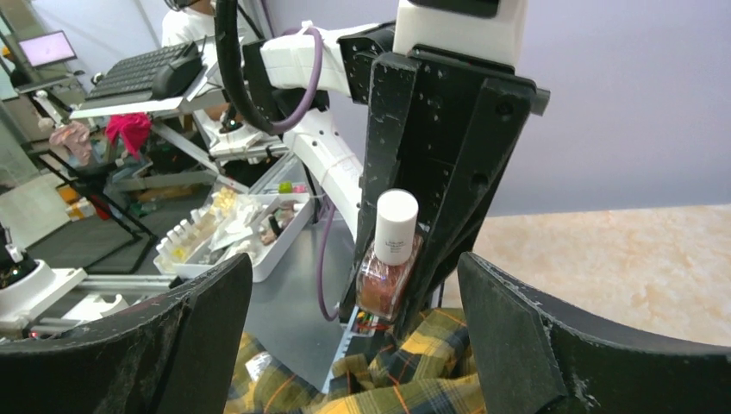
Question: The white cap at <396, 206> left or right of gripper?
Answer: right

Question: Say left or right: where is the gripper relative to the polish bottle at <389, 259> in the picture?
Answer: left

